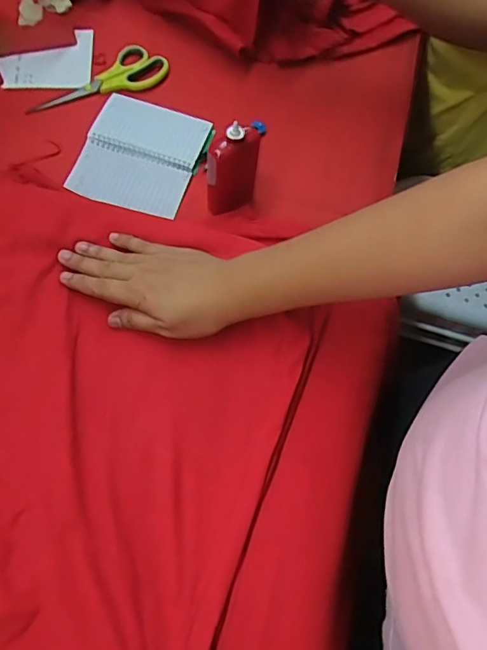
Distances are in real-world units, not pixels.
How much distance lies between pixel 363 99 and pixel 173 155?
0.28 meters

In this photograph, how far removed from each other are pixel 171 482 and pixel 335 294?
21.3 cm

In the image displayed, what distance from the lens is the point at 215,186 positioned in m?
0.53

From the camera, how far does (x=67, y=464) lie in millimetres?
419

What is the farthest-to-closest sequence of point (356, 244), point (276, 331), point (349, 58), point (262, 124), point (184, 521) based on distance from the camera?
point (349, 58) > point (262, 124) > point (276, 331) > point (184, 521) > point (356, 244)

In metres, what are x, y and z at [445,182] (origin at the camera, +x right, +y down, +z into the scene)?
(0.138, -0.097, 0.340)

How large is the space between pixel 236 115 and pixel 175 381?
36.7 centimetres

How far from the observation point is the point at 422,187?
1.163 feet

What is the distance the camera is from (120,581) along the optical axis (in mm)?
391

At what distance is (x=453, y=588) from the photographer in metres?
0.27

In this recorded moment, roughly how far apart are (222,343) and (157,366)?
0.06m

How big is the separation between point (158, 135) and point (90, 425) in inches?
14.28

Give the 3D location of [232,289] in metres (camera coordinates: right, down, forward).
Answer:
(-0.010, -0.031, 0.431)

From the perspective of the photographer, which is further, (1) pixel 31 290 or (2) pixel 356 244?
(1) pixel 31 290

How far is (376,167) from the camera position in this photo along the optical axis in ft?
2.08

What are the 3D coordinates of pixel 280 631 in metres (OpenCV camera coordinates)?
(0.031, 0.259, 0.421)

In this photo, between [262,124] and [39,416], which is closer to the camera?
[39,416]

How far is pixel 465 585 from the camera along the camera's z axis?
0.26 m

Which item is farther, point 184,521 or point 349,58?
point 349,58

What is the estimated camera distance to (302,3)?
0.65 m

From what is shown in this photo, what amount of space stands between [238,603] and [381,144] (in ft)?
1.83

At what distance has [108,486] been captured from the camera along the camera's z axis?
0.42 m

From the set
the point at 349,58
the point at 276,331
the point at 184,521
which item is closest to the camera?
the point at 184,521
